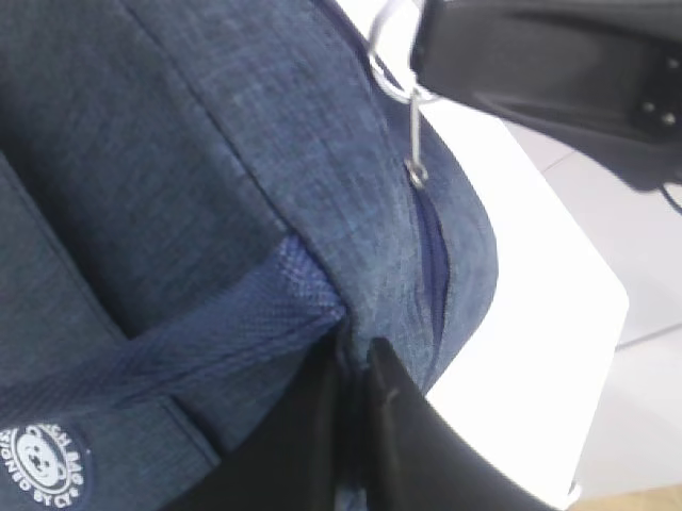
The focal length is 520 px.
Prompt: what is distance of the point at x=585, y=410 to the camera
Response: I'd estimate 48.4 cm.

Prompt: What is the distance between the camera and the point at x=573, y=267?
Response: 60.4 cm.

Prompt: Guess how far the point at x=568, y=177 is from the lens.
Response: Approximately 83.2 cm.

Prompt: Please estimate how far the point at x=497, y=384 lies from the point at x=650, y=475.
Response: About 105.4 cm, straight-line.

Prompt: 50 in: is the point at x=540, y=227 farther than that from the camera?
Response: no

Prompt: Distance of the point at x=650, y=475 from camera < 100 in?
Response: yes

